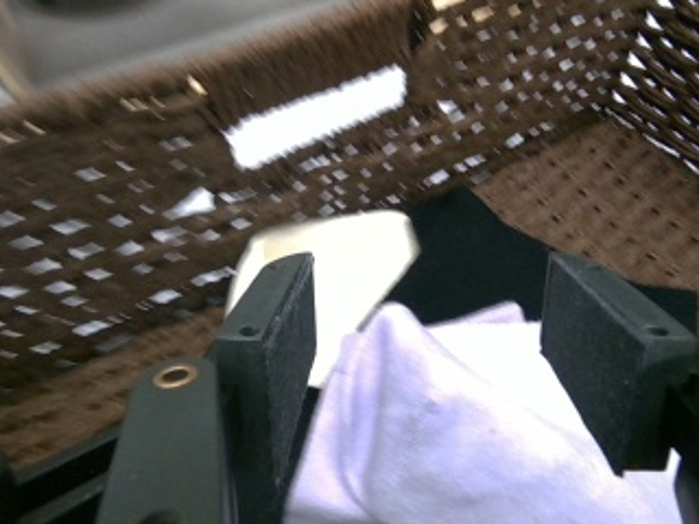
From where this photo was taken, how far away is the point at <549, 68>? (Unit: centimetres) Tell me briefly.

The distance from the camera to the point at <549, 68> is 22.9 centimetres.

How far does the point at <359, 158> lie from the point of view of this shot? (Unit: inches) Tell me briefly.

Relative to the camera, the point at <359, 158> sits at a depth of 8.2 inches.

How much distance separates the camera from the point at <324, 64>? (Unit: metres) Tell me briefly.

The depth of the point at <324, 64> is 0.170 metres.

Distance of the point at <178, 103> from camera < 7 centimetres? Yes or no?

No

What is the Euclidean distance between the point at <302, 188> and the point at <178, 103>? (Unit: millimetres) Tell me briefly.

distance from the point at <302, 188> to the point at <178, 103> is roughly 63 millimetres

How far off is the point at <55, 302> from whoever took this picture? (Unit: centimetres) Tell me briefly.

Relative to the camera, the point at <55, 302> sits at a depth of 18.9 centimetres.

